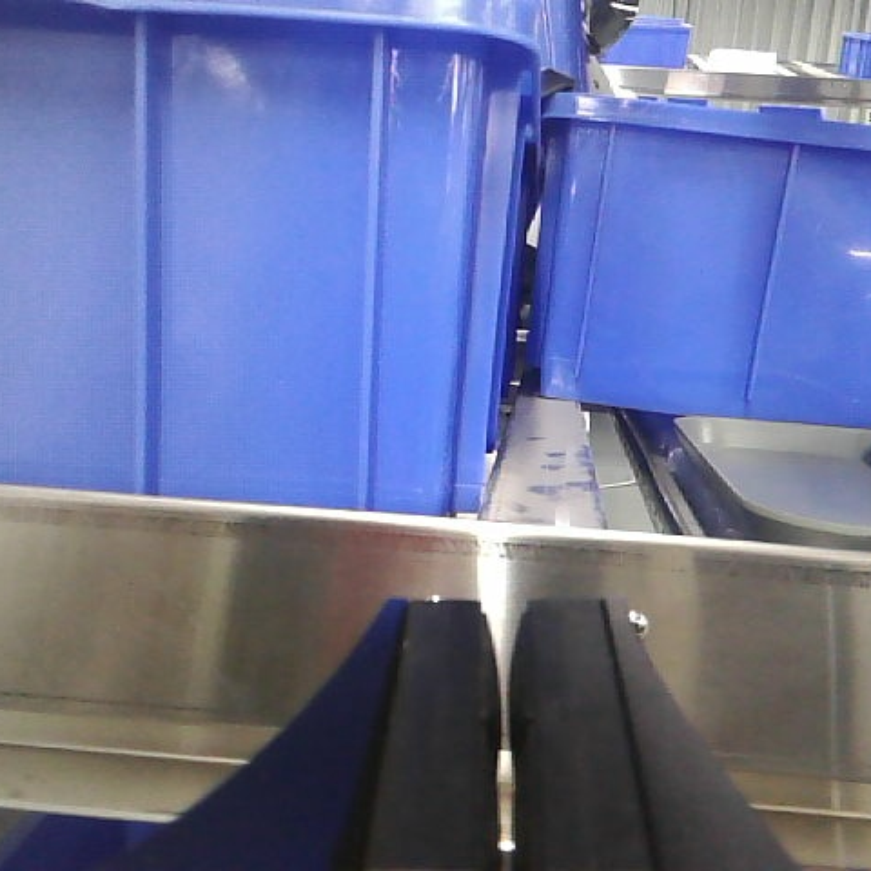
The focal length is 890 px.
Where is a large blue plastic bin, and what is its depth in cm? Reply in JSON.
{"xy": [784, 267], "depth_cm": 51.5}
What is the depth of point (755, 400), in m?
0.53
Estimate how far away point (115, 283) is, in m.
0.28
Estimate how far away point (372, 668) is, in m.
0.09
